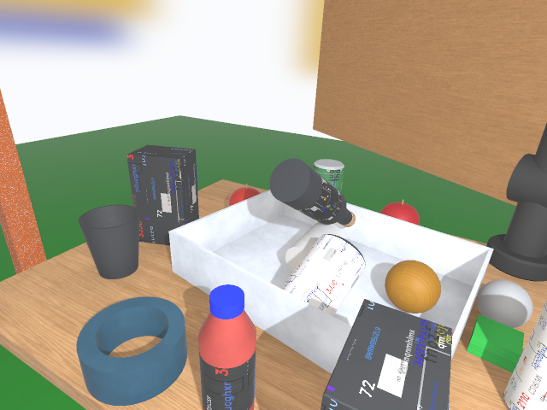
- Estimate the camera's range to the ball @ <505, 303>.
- Depth: 44.0 centimeters.
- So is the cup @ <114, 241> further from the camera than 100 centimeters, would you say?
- No
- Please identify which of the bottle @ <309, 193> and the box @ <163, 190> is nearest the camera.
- The bottle is closest.
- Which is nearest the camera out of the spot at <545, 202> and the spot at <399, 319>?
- The spot at <399, 319> is in front.
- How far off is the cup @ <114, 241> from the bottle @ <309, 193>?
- Somewhere around 29.3 centimeters.
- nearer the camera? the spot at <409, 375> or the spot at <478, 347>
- The spot at <409, 375> is nearer.
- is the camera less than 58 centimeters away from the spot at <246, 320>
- Yes
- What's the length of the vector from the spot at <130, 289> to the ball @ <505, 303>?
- approx 52.1 centimeters
